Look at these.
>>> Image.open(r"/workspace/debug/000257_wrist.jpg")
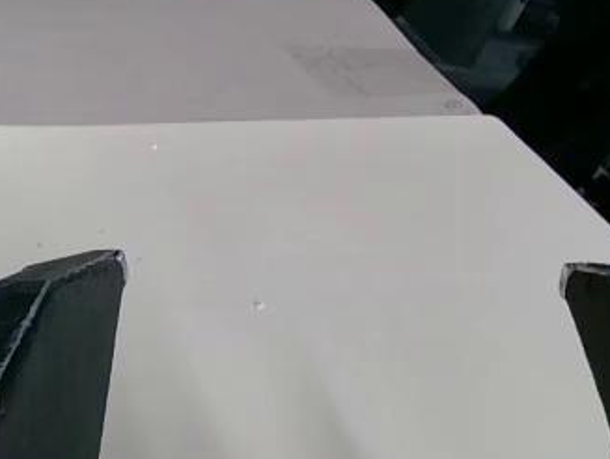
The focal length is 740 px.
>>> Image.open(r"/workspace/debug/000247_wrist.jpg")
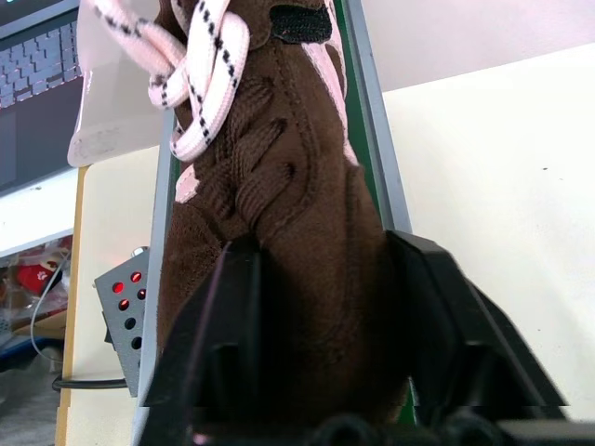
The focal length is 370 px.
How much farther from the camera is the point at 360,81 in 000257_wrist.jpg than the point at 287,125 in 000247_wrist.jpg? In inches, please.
14.9 inches

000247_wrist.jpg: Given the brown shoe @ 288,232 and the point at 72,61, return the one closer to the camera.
the brown shoe @ 288,232

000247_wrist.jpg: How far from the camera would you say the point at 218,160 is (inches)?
approx. 3.6 inches

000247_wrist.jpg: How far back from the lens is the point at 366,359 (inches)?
approx. 3.2 inches

